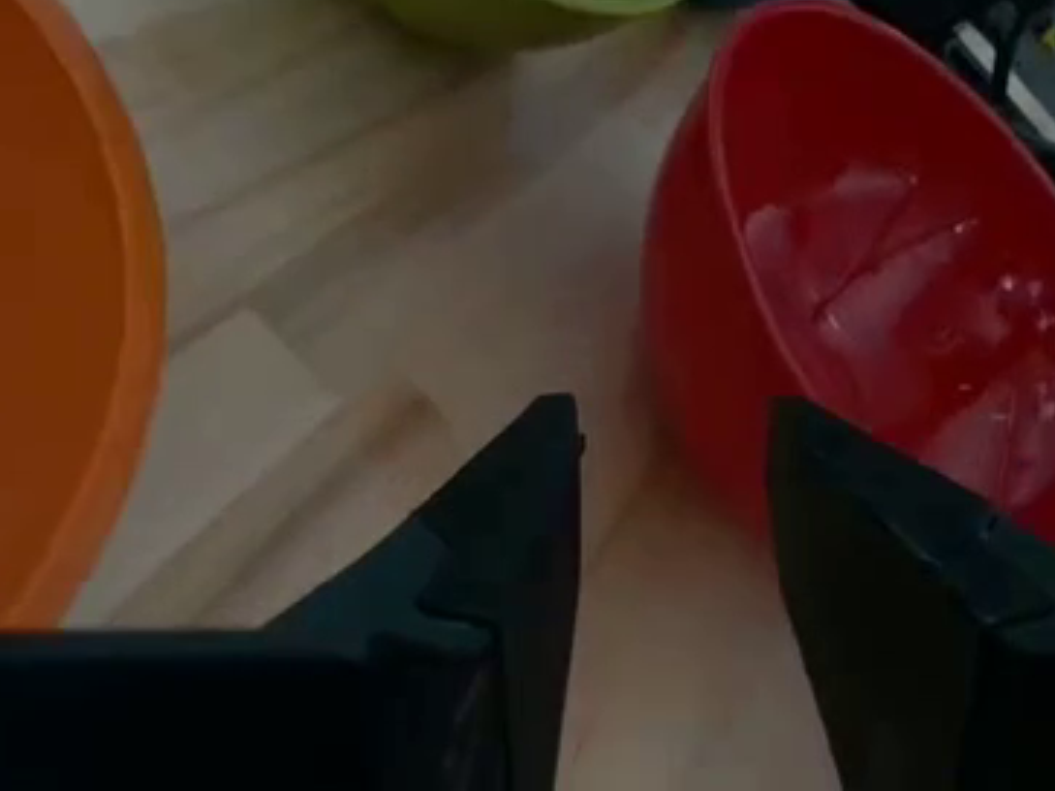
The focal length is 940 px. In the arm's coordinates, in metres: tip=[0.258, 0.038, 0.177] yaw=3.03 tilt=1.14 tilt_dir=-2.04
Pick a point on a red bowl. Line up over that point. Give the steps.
Red bowl: pixel (914, 312)
Where the gripper would land: (190, 732)
Gap right in the image ≈ 0.242 m
Gap up in the image ≈ 0.190 m
Image right, in the arm's axes = (cos(yaw), sin(yaw)) = (cos(3.03), sin(3.03)) = (-0.994, 0.111)
Image up, in the arm's axes = (-sin(yaw), cos(yaw)) = (-0.111, -0.994)
Move = gap right × image right + gap up × image up = 0.242 × (-0.994, 0.111) + 0.190 × (-0.111, -0.994) = (-0.262, -0.162) m
Goal = tip + move = (0.258, 0.038) + (-0.262, -0.162) = (-0.004, -0.124) m
Distance to move = √((-0.262)² + (-0.162)²) = 0.308 m
Lined up already (within 0.02 m)? 0.308 ≥ 0.02, so no
